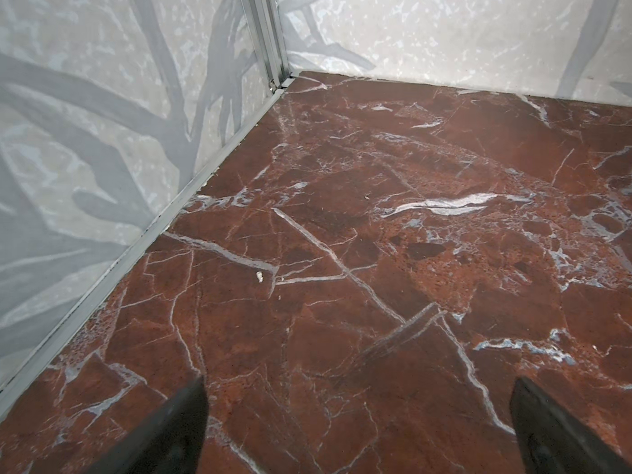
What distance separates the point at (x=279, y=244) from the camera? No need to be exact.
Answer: approximately 10 in
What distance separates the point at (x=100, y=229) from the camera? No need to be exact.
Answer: approximately 12 in
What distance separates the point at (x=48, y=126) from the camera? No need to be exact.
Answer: approximately 10 in
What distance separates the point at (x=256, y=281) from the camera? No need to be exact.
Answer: approximately 9 in
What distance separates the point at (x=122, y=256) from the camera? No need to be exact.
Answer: approximately 13 in
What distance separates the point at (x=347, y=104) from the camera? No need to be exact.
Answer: approximately 14 in
